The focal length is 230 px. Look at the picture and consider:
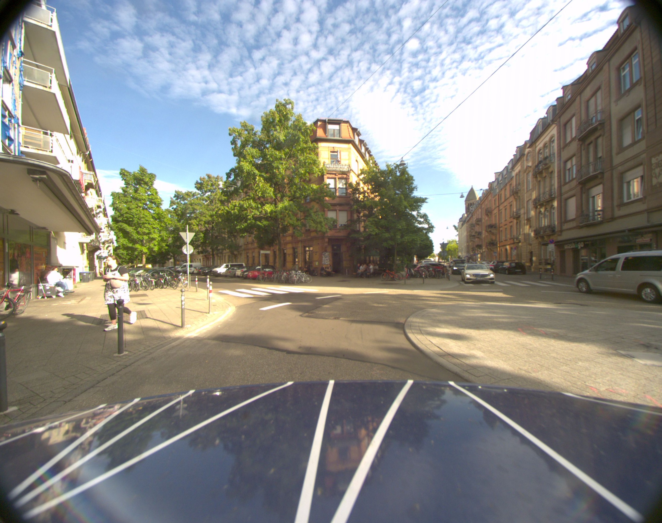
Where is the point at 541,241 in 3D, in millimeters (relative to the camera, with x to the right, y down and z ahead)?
(24208, -2615, 26866)

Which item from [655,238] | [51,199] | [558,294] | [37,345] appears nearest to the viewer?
[37,345]

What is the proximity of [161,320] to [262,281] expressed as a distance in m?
15.2

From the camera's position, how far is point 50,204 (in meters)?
6.23

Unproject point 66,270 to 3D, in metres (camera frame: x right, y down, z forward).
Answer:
(-17.53, 0.42, 15.35)

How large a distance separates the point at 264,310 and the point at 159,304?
5.09 metres

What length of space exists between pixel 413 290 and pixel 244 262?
120 ft

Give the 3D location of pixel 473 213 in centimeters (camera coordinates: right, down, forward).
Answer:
(4275, -1546, 7048)

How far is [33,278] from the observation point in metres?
10.3

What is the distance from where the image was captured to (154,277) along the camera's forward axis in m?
15.2

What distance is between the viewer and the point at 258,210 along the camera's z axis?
21.5m

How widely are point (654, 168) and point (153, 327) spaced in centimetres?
2451

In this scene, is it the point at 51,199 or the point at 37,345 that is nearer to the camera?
the point at 37,345

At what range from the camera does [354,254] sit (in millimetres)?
27456

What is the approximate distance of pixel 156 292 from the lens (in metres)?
14.4

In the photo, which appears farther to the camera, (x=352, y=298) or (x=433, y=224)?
(x=433, y=224)

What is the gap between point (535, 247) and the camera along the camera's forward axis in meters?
28.1

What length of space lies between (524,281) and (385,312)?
53.2ft

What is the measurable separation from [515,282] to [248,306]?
1867 cm

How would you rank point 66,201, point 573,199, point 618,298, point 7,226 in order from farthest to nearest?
point 573,199 > point 618,298 > point 7,226 > point 66,201

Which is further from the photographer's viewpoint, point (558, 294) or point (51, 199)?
point (558, 294)

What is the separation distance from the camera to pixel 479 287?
14.0 m

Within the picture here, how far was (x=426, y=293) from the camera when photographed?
12.2m
